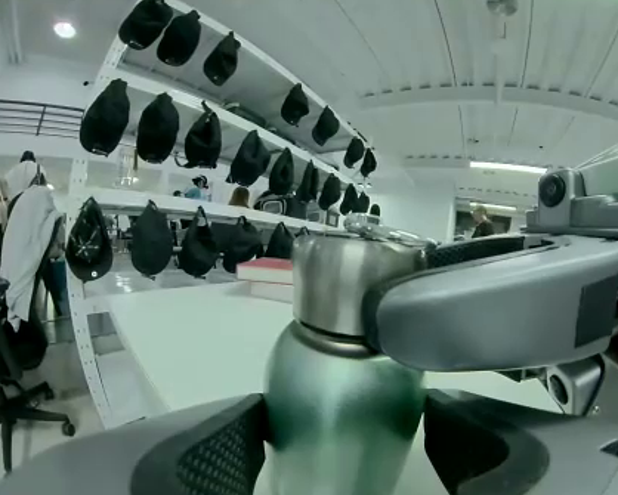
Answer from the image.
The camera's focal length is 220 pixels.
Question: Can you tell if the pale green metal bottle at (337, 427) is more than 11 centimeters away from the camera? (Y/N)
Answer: N

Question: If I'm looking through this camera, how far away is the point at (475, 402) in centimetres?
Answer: 5.2 centimeters

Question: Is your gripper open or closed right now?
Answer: My gripper is closed around an object, with its fingers held apart by it.

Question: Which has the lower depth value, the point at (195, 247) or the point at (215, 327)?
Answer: the point at (215, 327)

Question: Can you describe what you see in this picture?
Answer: A gripper is holding a green metal bottle with a silver top at a white table, with a red book behind it and white shelves hung with rows of black caps or bags in the background.

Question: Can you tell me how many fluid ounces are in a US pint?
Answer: There are 16 US fluid ounces in a US pint.

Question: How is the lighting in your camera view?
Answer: The room is brightly lit by overhead lights, with a slightly cool, greenish tint.

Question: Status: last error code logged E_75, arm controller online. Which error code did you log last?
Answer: E_75.

